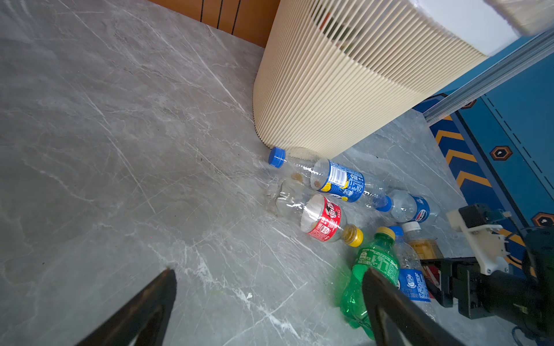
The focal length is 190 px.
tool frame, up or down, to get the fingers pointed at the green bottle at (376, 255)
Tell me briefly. Move down.
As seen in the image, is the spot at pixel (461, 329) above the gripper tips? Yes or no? No.
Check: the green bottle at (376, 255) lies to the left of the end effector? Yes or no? No.
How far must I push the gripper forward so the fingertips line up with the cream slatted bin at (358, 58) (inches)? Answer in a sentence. Looking down the gripper's axis, the fingertips are behind the cream slatted bin at (358, 58) by 6.3 inches.
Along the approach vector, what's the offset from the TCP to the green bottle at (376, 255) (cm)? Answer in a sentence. The forward distance from the fingertips along the approach axis to the green bottle at (376, 255) is 14.9 centimetres.
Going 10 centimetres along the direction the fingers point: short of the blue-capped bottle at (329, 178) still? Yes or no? Yes.
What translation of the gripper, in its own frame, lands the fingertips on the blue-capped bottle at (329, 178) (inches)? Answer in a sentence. Shift 4.0 inches to the right, 2.7 inches down and 8.6 inches forward.
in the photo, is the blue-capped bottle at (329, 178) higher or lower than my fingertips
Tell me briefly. In the photo, the blue-capped bottle at (329, 178) appears higher than the fingertips.
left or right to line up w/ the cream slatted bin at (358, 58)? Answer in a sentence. To line up with the cream slatted bin at (358, 58), the gripper must shift right.
